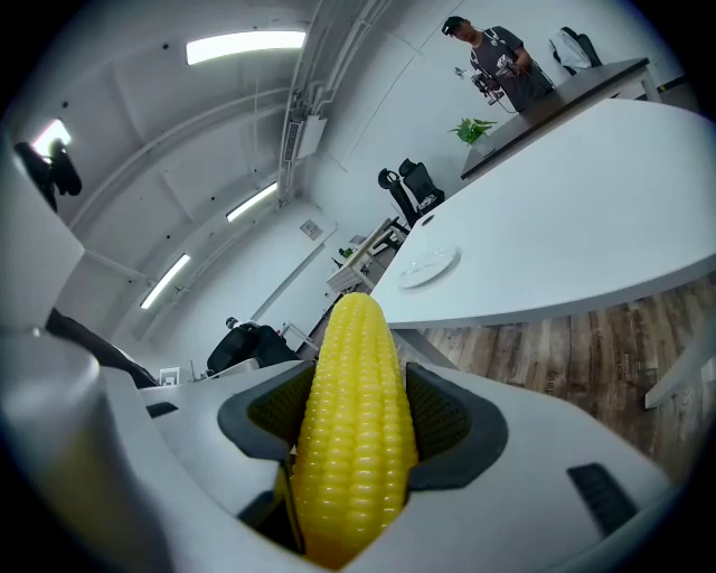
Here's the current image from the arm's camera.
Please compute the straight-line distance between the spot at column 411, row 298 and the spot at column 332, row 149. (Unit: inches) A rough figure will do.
~157 in.

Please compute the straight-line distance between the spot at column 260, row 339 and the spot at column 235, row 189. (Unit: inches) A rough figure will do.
~139 in.

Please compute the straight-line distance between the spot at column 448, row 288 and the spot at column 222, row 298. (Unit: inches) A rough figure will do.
~187 in.

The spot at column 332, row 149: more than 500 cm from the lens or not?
No.

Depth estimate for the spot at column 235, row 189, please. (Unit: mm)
~2798 mm.

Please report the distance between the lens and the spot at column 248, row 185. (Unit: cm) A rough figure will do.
~295 cm.

